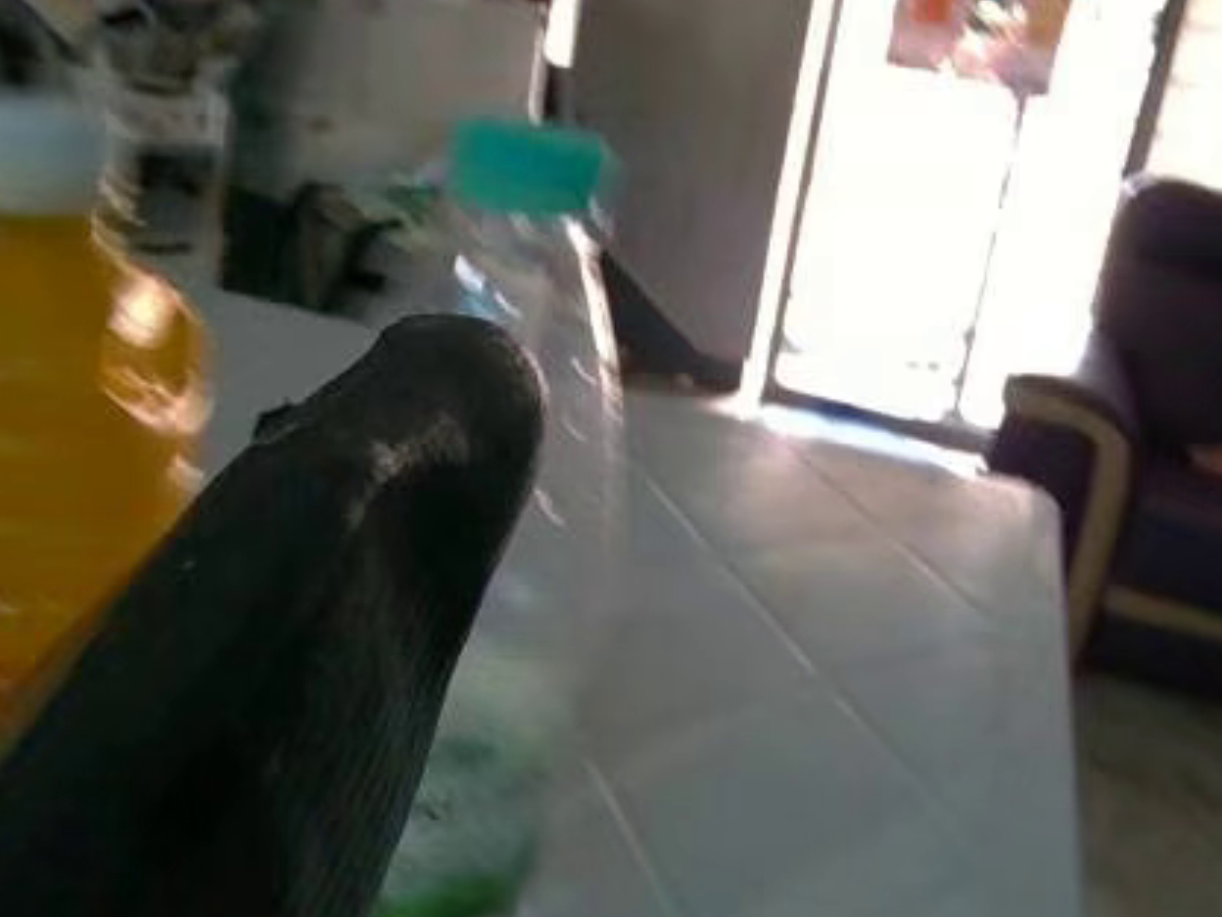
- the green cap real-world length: 0.03 meters
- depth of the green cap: 0.21 meters
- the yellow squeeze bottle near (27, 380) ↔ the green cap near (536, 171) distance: 0.09 meters
